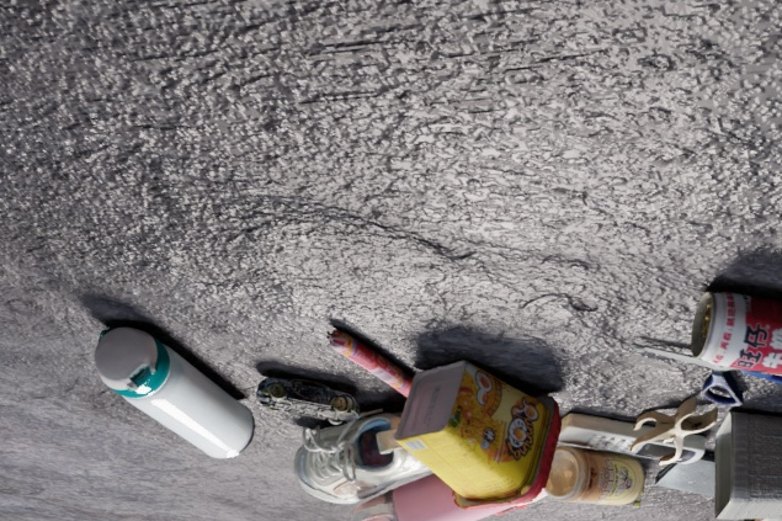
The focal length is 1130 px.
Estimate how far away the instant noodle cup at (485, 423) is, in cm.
105.8
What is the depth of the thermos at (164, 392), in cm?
111.9
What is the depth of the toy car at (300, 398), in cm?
113.5
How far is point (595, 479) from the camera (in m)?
1.169
